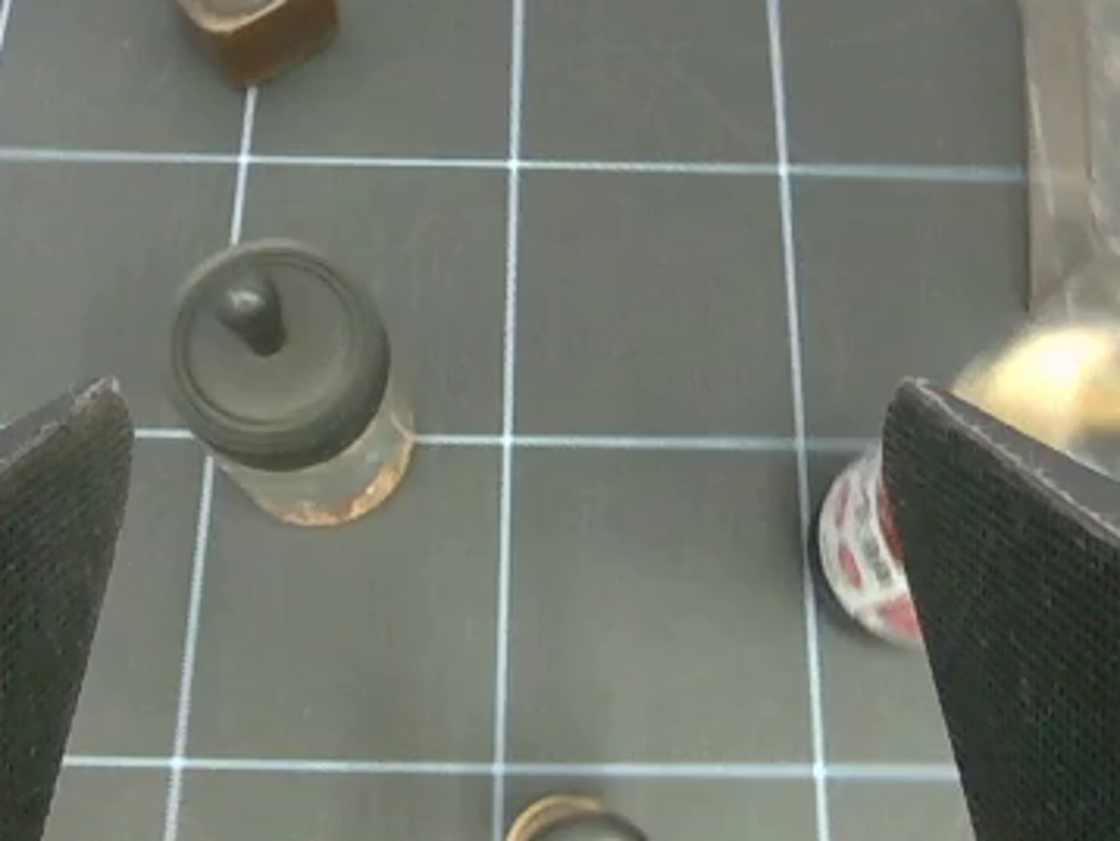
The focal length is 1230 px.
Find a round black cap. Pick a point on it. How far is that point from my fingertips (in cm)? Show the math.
Where the fingertips would meet: pixel (503, 420), depth ≈ 14.9 cm
Round black cap: pixel (283, 342), depth ≈ 32.6 cm
Ahead = object depth − fingertip depth = 32.6 − 14.9 = 17.7 cm
Right of the fingertips ≈ -6.3 cm
Down from the fingertips ≈ 0.1 cm
Distance = √(ahead² + right² + down²) = √(17.7² + (-6.3)² + 0.1²) = 18.8 cm
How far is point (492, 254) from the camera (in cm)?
46.0
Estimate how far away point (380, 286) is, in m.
0.454
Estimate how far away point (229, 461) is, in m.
0.339
